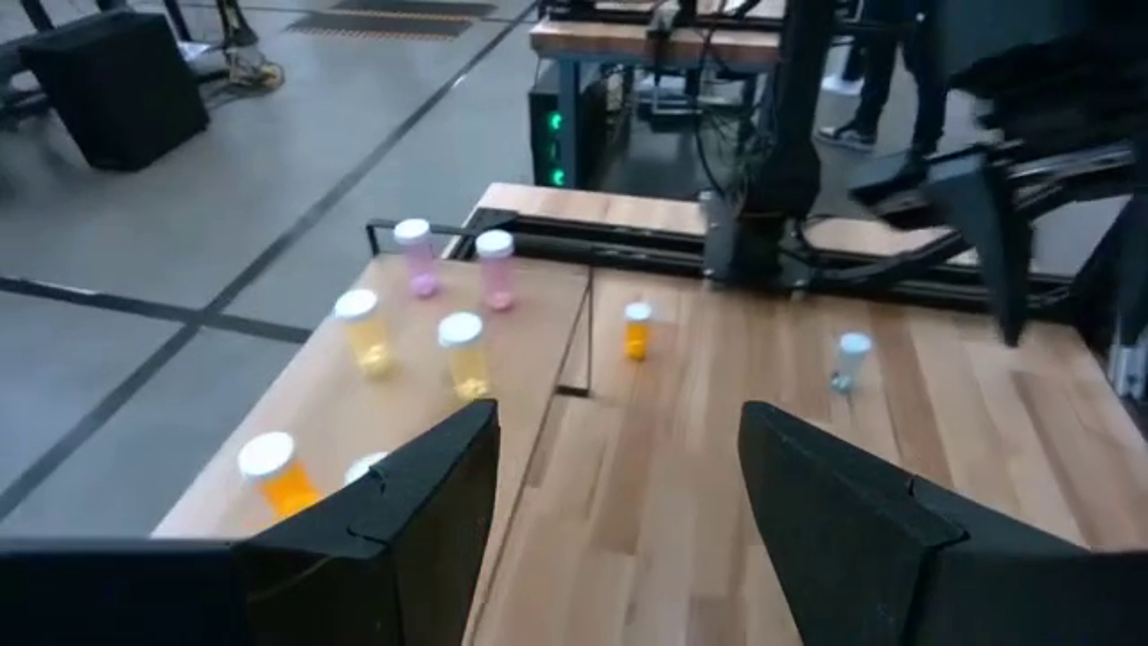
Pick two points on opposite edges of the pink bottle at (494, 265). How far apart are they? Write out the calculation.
True size ≈ 6.2 cm
Opposite edges: (493, 230), (496, 309)
Size in the image = √((496 − 493)² + (309 − 230)²) = 79 px
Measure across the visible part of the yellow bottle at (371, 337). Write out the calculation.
True size ≈ 6.1 cm
Opposite edges: (348, 291), (387, 368)
Size in the image = √((387 − 348)² + (368 − 291)²) = 86 px
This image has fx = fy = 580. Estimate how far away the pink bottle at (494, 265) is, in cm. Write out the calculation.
Distance = focal length × true size / size in the image = 580 × 6.2 / 79 = 45.5 cm
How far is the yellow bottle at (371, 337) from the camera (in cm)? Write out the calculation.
Distance = focal length × true size / size in the image = 580 × 6.1 / 86 = 41.1 cm
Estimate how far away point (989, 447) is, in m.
0.525
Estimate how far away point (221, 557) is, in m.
0.035
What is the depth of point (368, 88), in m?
3.423
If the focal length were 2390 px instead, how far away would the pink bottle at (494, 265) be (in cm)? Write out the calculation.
Distance = focal length × true size / size in the image = 2390 × 6.2 / 79 = 187.6 cm
